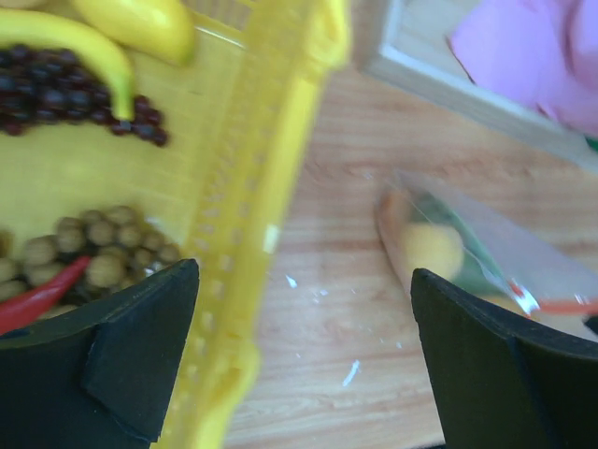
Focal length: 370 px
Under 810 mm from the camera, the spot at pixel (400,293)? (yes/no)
yes

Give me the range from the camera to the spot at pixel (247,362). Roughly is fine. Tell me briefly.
Approximately 163 mm.

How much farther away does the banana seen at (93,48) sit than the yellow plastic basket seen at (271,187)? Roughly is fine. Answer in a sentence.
It's 148 mm farther away.

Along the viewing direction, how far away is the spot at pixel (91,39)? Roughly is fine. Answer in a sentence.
That's 324 mm.

